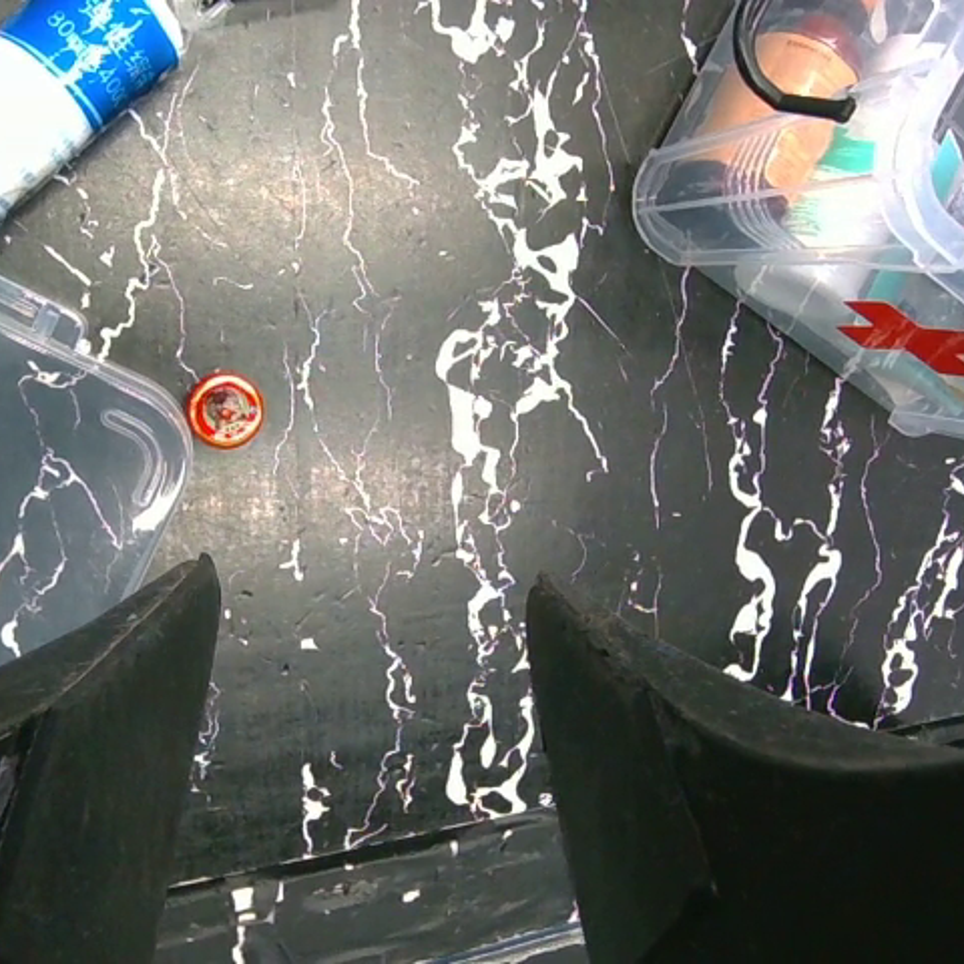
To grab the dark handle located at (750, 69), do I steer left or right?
right
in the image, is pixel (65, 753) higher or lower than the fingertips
lower
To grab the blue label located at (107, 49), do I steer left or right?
left
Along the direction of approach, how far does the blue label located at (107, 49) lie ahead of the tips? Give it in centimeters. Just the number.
14.2
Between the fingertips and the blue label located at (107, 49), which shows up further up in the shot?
the blue label located at (107, 49)
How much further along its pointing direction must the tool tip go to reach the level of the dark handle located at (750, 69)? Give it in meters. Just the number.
0.147
